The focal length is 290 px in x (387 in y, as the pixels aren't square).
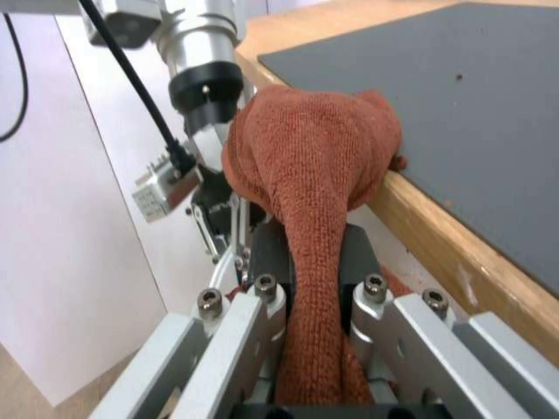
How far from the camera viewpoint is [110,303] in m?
0.933

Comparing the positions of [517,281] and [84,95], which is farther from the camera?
[84,95]

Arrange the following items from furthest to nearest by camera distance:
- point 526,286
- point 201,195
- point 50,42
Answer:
point 50,42
point 201,195
point 526,286

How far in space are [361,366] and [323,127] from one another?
0.246ft

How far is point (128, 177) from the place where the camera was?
0.815 meters

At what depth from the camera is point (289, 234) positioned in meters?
0.107

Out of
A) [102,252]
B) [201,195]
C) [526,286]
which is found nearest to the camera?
[526,286]

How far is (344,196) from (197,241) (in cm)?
86.9

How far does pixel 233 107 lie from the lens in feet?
0.876

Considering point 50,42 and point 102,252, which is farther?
point 102,252

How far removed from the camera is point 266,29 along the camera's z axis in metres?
0.566

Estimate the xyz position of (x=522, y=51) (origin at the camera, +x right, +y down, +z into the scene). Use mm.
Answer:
(256, -126, 295)

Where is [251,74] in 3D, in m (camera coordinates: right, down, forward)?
(-0.040, -0.147, 0.404)

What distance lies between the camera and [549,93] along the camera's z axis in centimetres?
22.0

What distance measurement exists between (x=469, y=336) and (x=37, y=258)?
1.048 meters

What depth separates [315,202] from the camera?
107 mm

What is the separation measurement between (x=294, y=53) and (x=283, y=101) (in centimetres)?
29.0

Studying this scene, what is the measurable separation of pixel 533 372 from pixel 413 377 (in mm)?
24

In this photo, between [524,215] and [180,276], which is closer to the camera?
[524,215]

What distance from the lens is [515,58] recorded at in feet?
0.931

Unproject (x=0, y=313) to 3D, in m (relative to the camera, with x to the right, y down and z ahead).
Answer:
(-0.813, 0.225, 0.824)

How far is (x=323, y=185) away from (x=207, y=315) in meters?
0.056

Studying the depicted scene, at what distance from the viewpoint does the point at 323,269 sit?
3.76 inches
